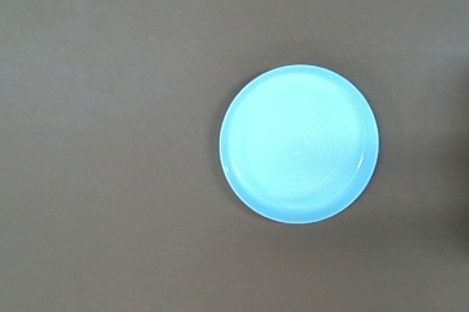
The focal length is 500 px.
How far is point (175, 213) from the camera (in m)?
0.609
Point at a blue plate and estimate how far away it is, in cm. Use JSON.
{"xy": [300, 129], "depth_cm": 59.2}
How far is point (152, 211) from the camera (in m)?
0.608
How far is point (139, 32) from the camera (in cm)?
58.3
